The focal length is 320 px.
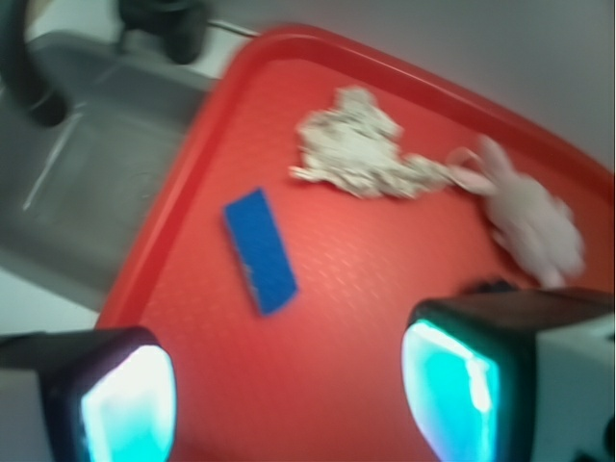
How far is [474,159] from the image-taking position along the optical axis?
0.21 meters

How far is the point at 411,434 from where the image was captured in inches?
6.97

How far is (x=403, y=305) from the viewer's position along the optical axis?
0.631 feet

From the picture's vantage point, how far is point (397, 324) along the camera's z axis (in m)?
0.19
